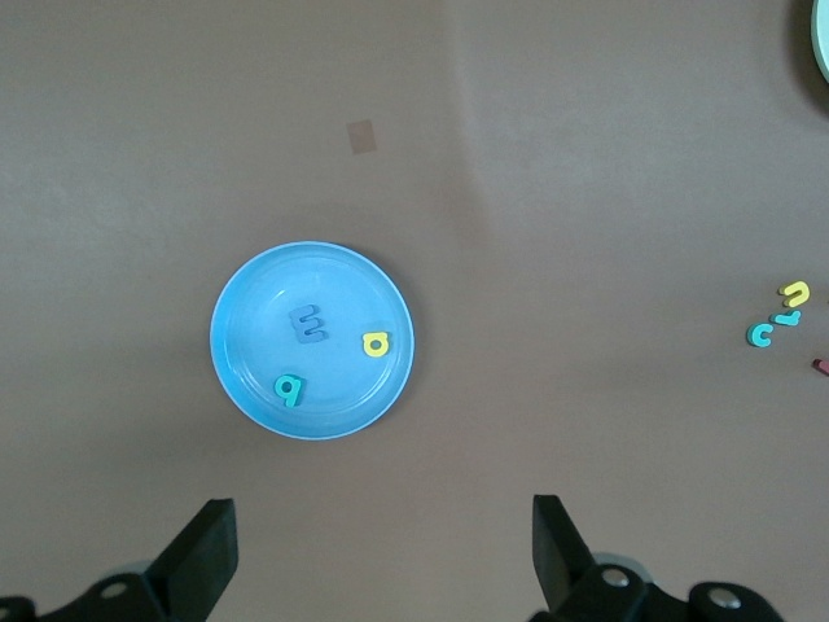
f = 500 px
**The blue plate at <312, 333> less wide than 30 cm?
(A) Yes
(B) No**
A

